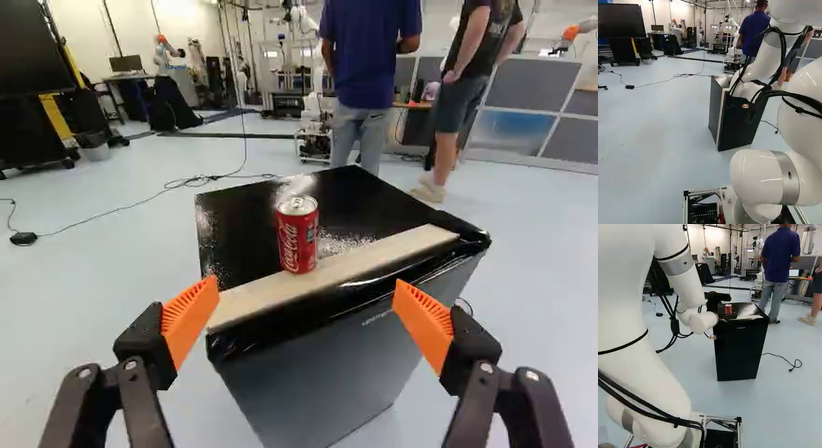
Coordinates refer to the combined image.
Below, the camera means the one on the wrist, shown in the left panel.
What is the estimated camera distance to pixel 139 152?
137.28 inches

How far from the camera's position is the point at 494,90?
2626 millimetres

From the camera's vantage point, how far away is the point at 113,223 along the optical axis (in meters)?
1.882

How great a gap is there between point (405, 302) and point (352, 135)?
1.870 meters

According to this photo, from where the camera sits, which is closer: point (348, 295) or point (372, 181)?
point (348, 295)

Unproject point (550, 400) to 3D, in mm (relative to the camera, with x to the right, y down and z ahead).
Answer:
(100, 68, 88)

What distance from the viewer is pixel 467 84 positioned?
1.545m

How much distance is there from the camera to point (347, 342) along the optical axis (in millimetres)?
347

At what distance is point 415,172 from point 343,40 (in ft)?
5.990

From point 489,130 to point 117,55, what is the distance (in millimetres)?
7674

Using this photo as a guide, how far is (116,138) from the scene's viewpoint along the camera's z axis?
141.70 inches

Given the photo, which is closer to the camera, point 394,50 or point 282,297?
point 282,297

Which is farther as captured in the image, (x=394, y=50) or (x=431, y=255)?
(x=394, y=50)

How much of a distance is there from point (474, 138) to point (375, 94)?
7.471 feet

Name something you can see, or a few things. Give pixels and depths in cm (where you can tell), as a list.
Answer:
- fridge (327, 372): 38.1 cm
- cable (140, 203)

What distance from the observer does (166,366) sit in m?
0.116

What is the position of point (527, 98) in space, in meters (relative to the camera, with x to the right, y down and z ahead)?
(2.612, -1.630, 2.572)

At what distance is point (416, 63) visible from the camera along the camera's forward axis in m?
2.802
